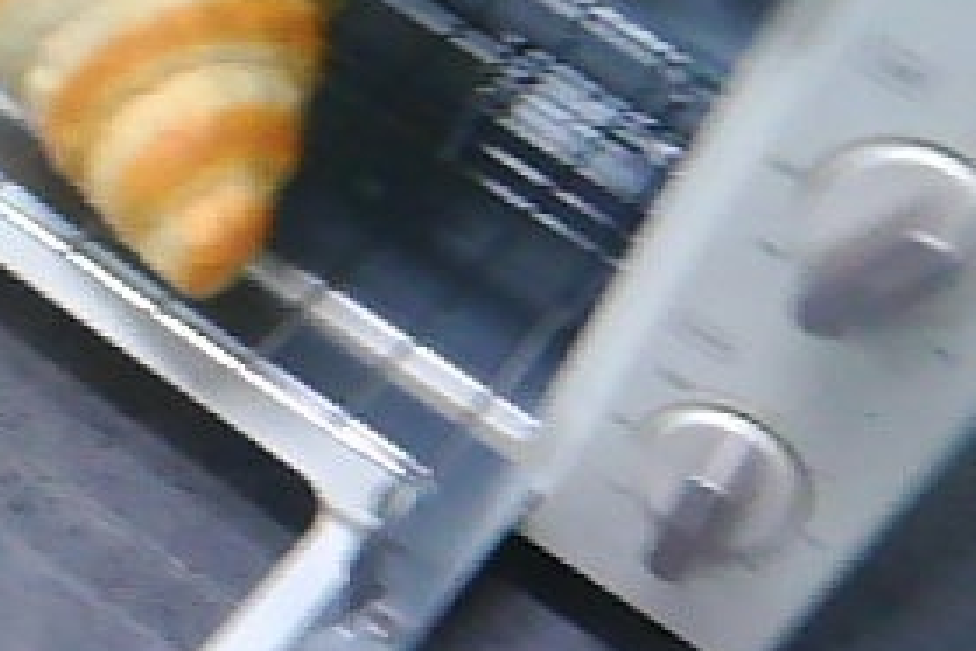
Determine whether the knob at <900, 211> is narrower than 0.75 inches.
No.
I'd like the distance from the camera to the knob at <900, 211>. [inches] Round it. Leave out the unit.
12
